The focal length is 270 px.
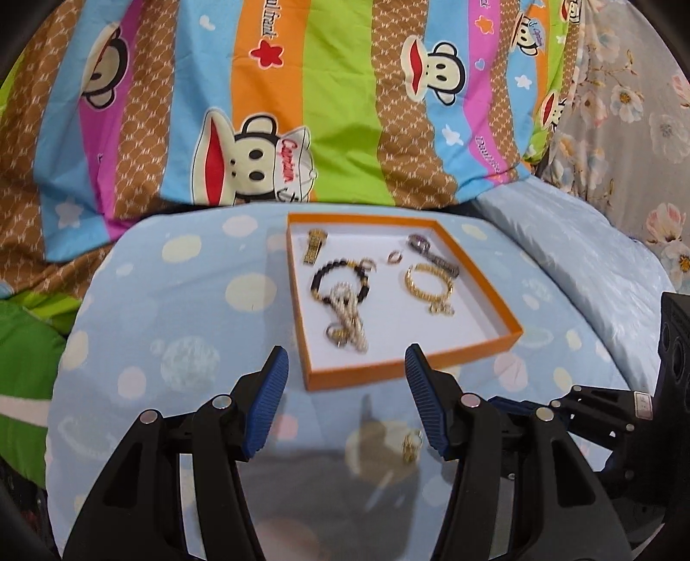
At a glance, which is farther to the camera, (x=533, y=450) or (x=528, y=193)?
(x=528, y=193)

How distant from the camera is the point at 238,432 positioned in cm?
6.6

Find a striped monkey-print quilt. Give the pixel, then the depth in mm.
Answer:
(345, 108), 410 mm

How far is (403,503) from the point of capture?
12.4cm

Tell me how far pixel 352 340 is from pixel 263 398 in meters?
0.133

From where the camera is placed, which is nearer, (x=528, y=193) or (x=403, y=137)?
(x=403, y=137)

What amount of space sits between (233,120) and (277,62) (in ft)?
0.478

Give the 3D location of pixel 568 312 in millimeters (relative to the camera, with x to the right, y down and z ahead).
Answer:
(342, 49, 297)

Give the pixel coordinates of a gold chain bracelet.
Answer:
(429, 283)

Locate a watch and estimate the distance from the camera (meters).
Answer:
(431, 255), 0.324 meters

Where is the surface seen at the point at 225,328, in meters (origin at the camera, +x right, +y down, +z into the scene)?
(-0.100, 0.040, 0.205)

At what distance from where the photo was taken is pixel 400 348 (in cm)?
22.0

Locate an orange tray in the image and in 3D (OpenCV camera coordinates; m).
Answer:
[388, 373], at (0.031, 0.067, 0.182)

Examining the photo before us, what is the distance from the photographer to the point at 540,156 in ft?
2.495

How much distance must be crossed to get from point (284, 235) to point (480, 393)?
0.885 ft

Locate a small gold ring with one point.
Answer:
[412, 447]

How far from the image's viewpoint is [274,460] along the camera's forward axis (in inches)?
5.37

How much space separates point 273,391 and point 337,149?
0.444 metres

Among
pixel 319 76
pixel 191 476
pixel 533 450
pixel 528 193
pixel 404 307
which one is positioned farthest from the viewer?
pixel 528 193

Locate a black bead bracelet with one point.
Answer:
[341,281]

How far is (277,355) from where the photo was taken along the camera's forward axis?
0.110m

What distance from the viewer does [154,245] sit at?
263 millimetres

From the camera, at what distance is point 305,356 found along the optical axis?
17.3cm
